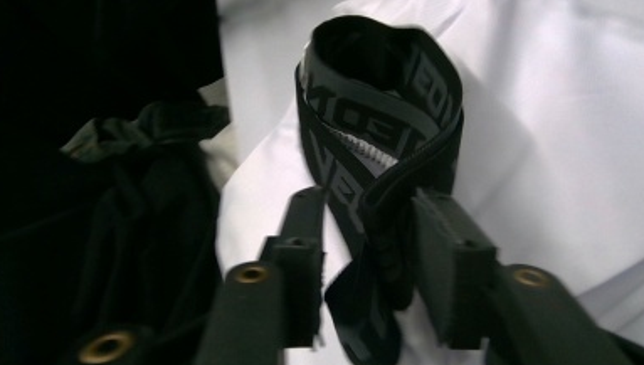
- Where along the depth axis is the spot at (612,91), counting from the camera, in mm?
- Somewhere near 150 millimetres.
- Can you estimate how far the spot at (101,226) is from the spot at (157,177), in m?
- Straight line: 0.086 metres.
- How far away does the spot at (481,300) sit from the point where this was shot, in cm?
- I'd estimate 7.0 centimetres.
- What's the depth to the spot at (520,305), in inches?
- Approximately 2.3 inches.
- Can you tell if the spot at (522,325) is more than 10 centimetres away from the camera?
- no
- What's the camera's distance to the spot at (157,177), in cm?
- Maybe 40.2 centimetres.
